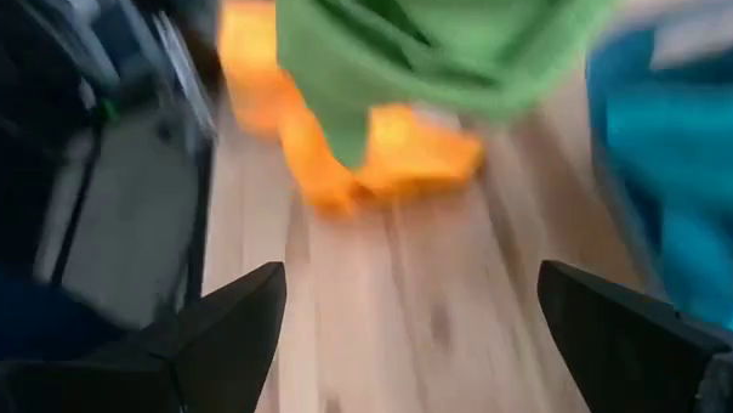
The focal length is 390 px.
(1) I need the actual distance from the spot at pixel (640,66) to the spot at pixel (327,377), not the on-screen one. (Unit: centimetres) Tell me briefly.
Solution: Just about 36 cm.
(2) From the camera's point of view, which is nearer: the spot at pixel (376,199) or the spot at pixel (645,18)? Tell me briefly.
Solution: The spot at pixel (645,18) is closest.
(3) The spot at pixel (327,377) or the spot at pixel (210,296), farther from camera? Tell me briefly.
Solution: The spot at pixel (327,377) is the farther one.
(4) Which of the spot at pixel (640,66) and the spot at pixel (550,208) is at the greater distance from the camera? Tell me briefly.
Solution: The spot at pixel (550,208) is farther.
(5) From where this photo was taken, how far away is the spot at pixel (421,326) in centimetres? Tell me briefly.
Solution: 34 cm.
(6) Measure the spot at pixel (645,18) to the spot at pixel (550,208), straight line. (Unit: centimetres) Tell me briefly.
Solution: Close to 16 cm.
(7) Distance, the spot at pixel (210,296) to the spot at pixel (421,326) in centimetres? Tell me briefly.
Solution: Straight line: 28 cm.
